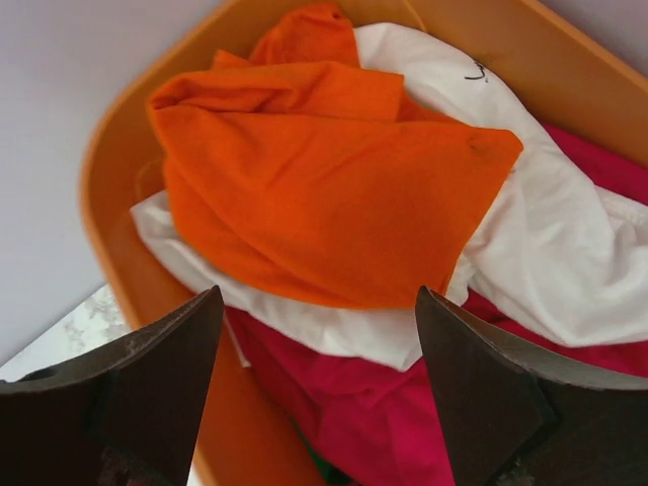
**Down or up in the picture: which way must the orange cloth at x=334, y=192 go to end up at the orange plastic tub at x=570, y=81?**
Up.

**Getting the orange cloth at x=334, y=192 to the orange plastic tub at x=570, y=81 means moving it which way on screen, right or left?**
Right.

